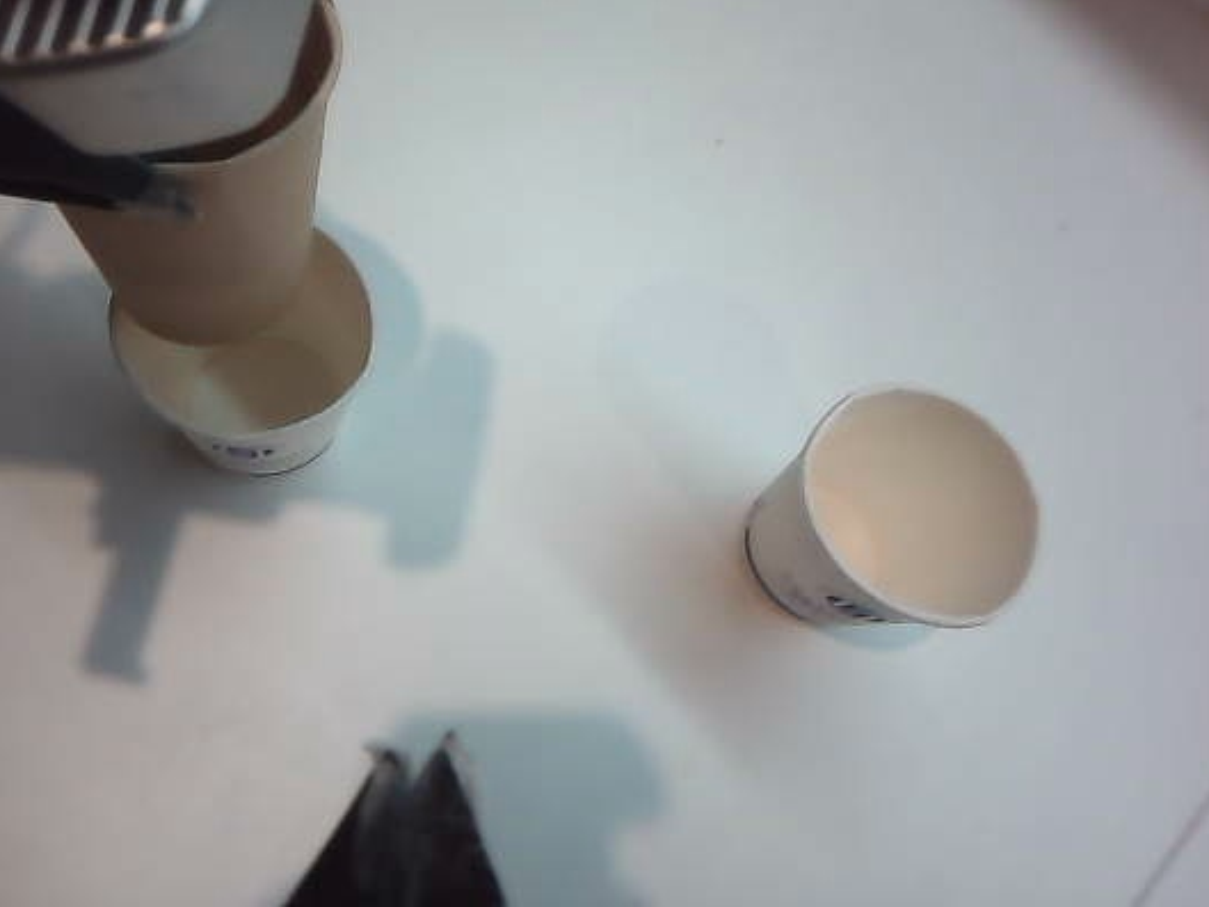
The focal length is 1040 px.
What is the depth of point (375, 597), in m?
0.356
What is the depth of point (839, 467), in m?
0.387
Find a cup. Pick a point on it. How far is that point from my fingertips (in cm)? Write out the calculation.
Where the fingertips would meet: at (421, 760), depth ≈ 9.6 cm
Cup: at (903, 512), depth ≈ 37.8 cm
Ahead = object depth - fingertip depth = 37.8 - 9.6 = 28.2 cm
Right of the fingertips ≈ 14.9 cm
Down from the fingertips ≈ 2.0 cm
Distance = √(ahead² + right² + down²) = √(28.2² + 14.9² + 2.0²) = 32.0 cm
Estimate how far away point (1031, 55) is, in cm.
50.0
